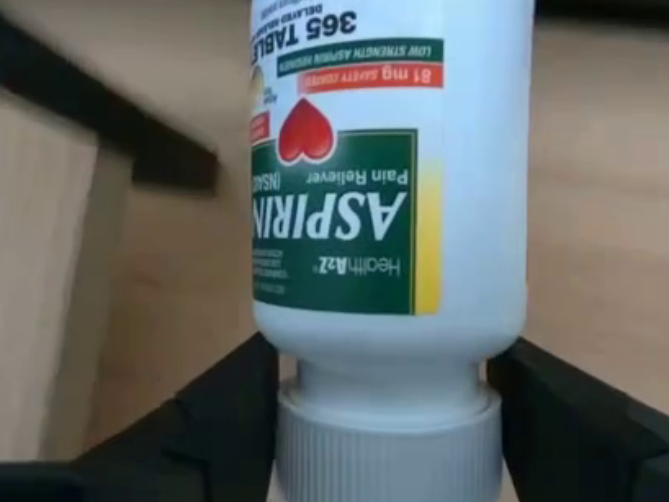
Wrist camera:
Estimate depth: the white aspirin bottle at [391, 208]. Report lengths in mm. 78 millimeters.
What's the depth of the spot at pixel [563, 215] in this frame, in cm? 12.4 centimeters.
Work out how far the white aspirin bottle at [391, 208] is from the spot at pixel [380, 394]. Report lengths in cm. 2.9 centimeters.
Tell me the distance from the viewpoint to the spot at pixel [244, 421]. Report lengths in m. 0.076 meters.
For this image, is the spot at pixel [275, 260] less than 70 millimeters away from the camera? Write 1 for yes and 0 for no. 0
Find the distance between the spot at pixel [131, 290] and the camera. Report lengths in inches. 5.5 inches.
